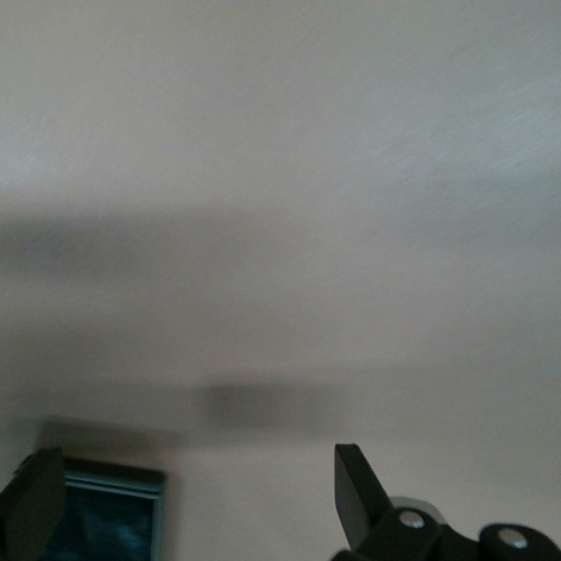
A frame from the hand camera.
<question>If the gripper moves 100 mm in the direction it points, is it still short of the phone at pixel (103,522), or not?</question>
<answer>nope</answer>
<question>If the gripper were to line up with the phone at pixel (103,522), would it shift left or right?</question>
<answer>From what I can see, left.</answer>
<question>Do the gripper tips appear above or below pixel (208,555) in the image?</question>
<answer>The gripper tips appear above pixel (208,555) in the image.</answer>
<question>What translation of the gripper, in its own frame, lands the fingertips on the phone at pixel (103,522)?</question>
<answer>Move 47 mm left, 54 mm down and 42 mm forward.</answer>
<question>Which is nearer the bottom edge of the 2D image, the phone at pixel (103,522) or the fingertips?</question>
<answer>The phone at pixel (103,522) is closer to the bottom edge than the fingertips.</answer>
